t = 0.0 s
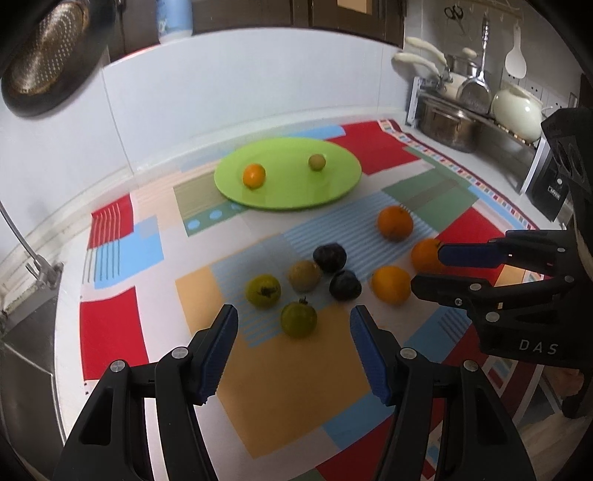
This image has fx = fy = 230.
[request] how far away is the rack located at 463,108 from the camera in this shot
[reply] 14.4 inches.
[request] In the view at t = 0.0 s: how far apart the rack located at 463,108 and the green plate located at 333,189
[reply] 18.6 inches.
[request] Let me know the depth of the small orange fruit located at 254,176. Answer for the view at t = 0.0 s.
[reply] 11.4 inches.
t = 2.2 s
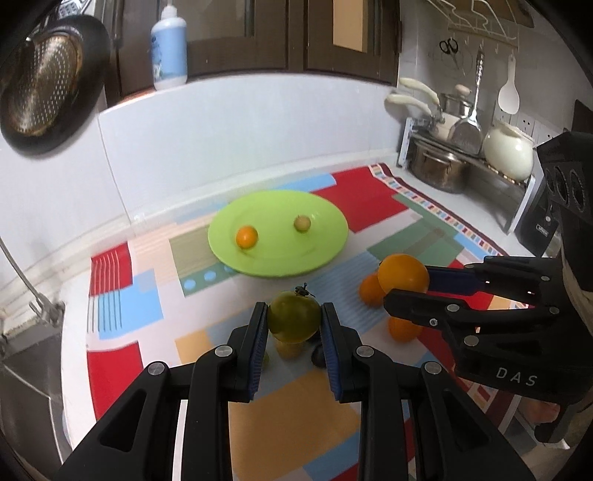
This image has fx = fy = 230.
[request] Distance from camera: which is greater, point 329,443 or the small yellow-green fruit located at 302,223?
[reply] The small yellow-green fruit located at 302,223.
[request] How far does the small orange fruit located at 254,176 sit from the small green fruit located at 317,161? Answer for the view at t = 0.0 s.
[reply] 3.7 inches.
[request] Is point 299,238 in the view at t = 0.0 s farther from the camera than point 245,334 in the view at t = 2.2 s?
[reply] Yes.
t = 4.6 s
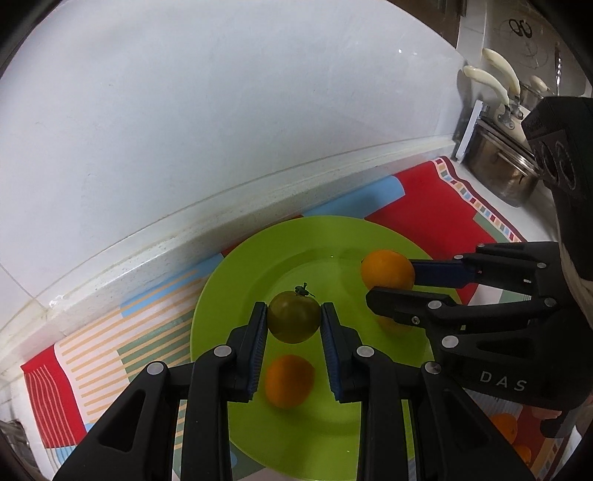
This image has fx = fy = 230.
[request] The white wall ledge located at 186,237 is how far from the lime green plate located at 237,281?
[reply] 2.1 inches.
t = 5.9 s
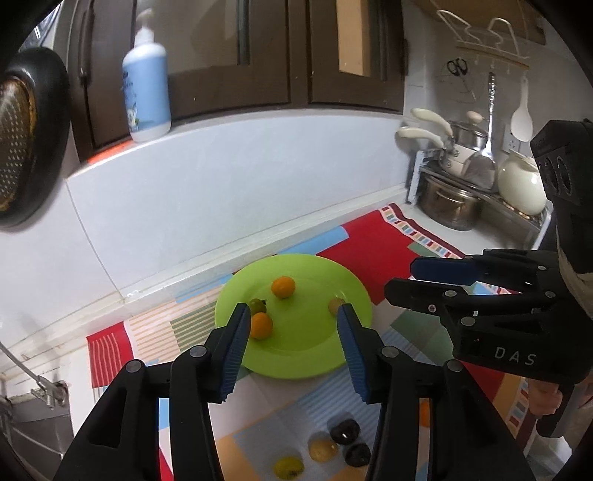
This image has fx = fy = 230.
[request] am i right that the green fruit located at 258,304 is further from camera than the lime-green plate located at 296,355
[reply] Yes.
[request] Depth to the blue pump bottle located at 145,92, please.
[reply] 6.8 inches.
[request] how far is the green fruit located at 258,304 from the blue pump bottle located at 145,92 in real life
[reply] 12.2 inches.
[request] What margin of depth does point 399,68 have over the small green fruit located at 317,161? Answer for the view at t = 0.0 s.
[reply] 4.0 inches.
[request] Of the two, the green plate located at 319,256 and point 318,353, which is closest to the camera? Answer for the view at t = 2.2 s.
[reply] Point 318,353.
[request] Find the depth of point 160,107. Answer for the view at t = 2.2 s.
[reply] 9.8 inches.
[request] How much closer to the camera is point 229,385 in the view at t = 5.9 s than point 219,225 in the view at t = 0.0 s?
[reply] 7.4 inches.
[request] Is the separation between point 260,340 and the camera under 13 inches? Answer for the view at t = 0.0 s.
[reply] Yes.
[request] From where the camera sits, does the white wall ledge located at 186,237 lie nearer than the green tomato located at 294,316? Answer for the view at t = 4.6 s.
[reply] No.
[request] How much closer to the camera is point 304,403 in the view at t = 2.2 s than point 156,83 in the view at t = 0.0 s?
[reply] 2.0 inches.
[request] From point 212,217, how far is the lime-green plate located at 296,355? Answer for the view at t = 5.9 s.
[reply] 8.7 inches.
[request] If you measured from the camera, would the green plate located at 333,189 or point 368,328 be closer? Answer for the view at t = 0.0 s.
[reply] Point 368,328.
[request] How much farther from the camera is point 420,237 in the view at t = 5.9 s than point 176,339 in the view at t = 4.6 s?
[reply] 12.3 inches.
